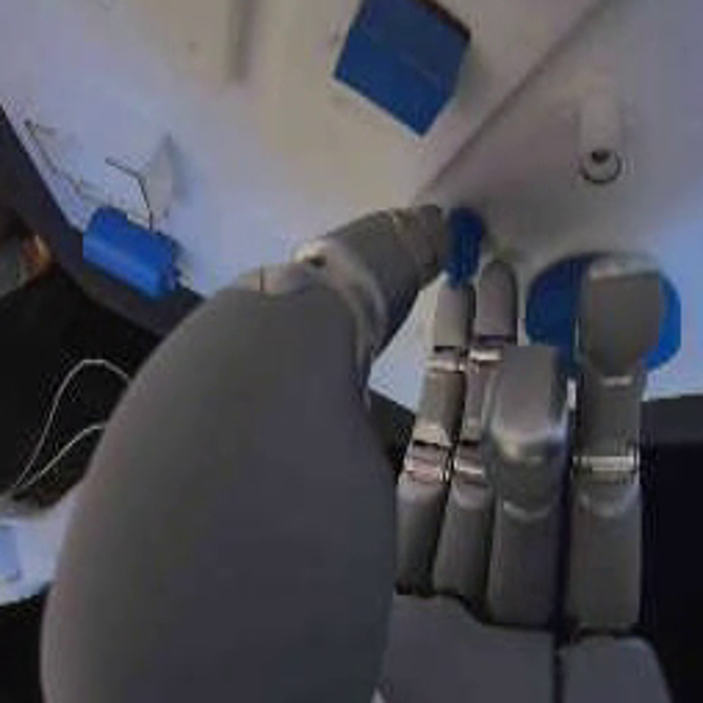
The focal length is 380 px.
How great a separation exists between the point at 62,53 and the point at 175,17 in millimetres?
67

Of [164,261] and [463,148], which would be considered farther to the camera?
[164,261]

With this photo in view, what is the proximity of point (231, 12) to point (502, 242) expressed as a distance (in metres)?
0.10

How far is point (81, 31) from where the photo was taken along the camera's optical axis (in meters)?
0.09

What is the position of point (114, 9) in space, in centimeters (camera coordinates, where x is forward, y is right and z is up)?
(8.2, -7.1, 8.3)

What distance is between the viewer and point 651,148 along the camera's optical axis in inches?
2.83

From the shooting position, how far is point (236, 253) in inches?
8.37

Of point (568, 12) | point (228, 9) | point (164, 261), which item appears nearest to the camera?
point (568, 12)

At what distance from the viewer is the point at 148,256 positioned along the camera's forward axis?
21.8 centimetres

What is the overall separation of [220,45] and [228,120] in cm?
3.4

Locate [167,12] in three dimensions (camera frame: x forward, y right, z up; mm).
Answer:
(82, -51, 76)

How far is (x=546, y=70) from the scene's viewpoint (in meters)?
0.07

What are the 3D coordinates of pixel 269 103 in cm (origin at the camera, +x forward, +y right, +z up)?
(11.0, -2.6, 6.4)

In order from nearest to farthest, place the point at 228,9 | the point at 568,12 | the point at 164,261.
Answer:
1. the point at 568,12
2. the point at 228,9
3. the point at 164,261

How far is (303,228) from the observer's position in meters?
0.17

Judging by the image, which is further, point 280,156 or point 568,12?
point 280,156

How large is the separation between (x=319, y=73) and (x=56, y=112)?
0.14 metres

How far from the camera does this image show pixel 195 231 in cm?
20.8

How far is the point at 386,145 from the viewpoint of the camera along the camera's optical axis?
0.346ft

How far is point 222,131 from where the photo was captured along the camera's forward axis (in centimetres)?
12.8

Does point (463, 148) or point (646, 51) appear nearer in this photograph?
point (646, 51)
